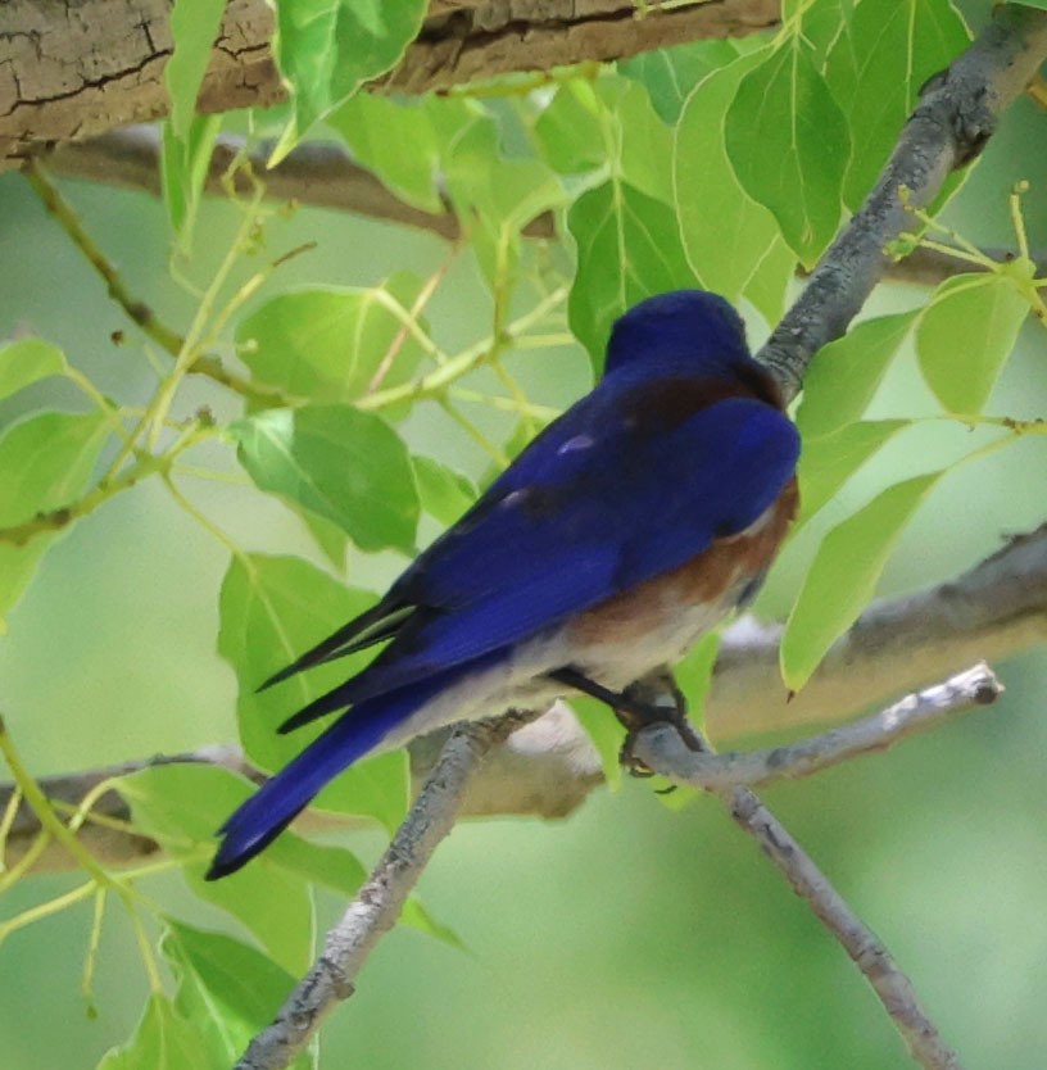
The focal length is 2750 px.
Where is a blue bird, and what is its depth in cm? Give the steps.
Position in the image: (567, 557)
Edges: (208, 875), (773, 382)
Apparent size = sqrt((773 - 208)^2 + (875 - 382)^2) = 750 px
Actual size ≈ 15.3 cm
Distance = focal length * actual size / apparent size = 2750 * 15.3 / 750 = 56.1 cm
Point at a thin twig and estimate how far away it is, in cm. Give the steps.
Position in the image: (817, 746)
Edges: (661, 774), (1002, 692)
Apparent size = sqrt((1002 - 661)^2 + (774 - 692)^2) = 351 px
Actual size ≈ 5.5 cm
Distance = focal length * actual size / apparent size = 2750 * 5.5 / 351 = 43.1 cm
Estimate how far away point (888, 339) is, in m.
0.465
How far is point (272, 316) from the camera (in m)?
0.554
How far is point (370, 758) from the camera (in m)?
0.517
